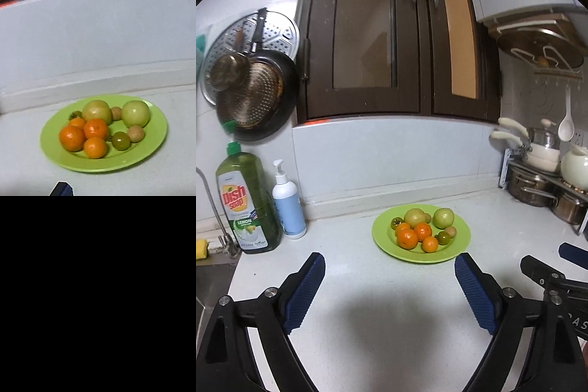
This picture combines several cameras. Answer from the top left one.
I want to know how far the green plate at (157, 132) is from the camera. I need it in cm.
34.4 cm from the camera.
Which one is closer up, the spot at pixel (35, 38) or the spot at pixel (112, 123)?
The spot at pixel (112, 123), it seems.
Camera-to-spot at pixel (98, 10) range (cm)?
It's 45.8 cm away.
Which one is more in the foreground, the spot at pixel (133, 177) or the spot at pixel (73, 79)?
Should be the spot at pixel (133, 177).
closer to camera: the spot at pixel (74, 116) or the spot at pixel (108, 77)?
The closer one is the spot at pixel (74, 116).
